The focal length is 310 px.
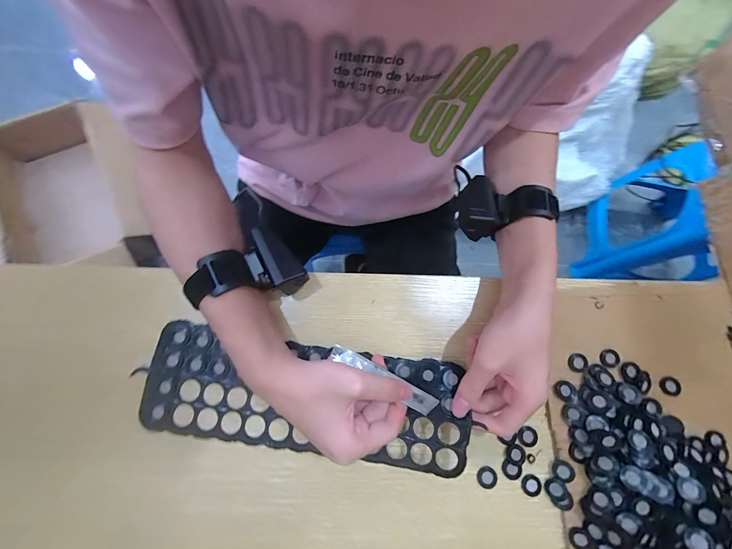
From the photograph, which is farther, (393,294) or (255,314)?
(393,294)

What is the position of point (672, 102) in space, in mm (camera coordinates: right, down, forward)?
(996, -560, 1009)

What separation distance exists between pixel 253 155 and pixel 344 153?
110 mm

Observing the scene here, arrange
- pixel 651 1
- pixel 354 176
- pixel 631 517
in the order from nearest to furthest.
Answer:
pixel 651 1, pixel 631 517, pixel 354 176

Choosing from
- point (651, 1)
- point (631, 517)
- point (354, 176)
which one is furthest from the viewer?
point (354, 176)

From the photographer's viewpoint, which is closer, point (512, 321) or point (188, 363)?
point (512, 321)

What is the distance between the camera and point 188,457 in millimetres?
290

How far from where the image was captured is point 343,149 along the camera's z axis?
1.198 feet

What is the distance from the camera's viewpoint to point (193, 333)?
309 millimetres

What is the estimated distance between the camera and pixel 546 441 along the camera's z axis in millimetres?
305

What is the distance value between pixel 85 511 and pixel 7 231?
1018 millimetres

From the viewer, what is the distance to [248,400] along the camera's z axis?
299 mm

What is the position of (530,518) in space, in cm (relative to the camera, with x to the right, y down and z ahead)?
(15.6, 23.1, 29.4)

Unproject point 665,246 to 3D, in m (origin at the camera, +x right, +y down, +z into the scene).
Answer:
(0.796, -0.075, 0.826)

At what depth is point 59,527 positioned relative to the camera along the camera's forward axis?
288mm

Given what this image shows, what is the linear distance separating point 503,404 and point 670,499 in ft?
0.505

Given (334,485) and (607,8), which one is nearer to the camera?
(607,8)

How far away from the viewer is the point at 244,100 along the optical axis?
0.279 metres

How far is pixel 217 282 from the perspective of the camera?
259 mm

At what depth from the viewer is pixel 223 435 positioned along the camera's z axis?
0.294 meters

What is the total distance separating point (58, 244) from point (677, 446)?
1.491 m

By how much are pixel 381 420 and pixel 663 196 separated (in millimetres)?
1483

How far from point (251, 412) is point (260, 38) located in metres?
0.309
